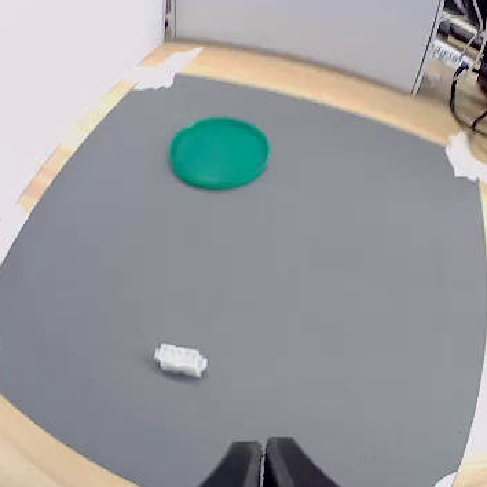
Which has the larger depth value, the green lid or the white terminal?
=> green lid
Can the hand, opened 3.3cm, get around the green lid?
=> No.
Distance between the green lid seen at (219, 154) and the white terminal seen at (174, 358) please
[centimeters] Leave out the unit.
=> 18.0
